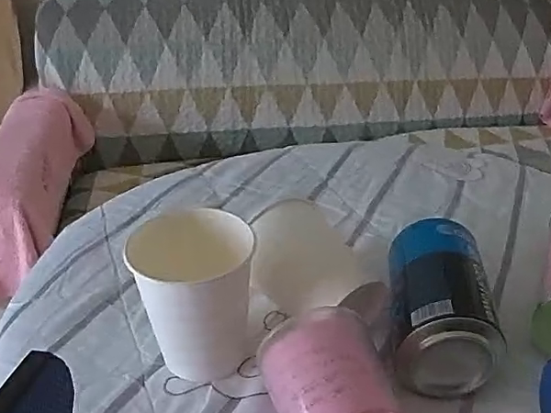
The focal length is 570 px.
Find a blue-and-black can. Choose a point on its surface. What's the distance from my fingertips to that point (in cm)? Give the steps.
Where the fingertips would meet: pixel (301, 340), depth ≈ 13.1 cm
Blue-and-black can: pixel (444, 318), depth ≈ 29.5 cm
Ahead = object depth - fingertip depth = 29.5 - 13.1 = 16.4 cm
Right of the fingertips ≈ 7.7 cm
Down from the fingertips ≈ 3.3 cm
Straight-line distance = sqrt(ahead^2 + right^2 + down^2) = sqrt(16.4^2 + 7.7^2 + 3.3^2) = 18.4 cm
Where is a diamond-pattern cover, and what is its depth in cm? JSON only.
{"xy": [205, 70], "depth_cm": 143.8}
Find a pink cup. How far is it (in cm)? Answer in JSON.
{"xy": [327, 381], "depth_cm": 26.2}
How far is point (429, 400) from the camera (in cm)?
31.5
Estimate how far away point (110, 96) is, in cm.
138.5
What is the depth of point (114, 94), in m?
1.385
